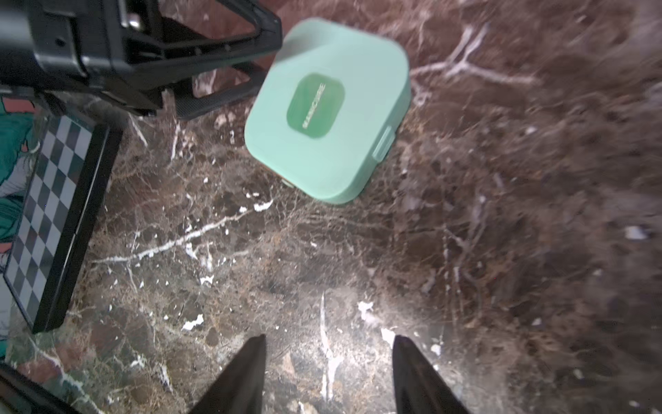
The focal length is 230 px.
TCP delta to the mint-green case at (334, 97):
0.1 in to the right, 3.3 in up and 4.2 in forward.
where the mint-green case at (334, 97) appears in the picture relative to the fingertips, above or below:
Above.
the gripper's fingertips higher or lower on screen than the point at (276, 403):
Higher.
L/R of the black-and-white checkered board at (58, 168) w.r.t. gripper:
Left.
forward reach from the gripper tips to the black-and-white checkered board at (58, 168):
9.5 in.
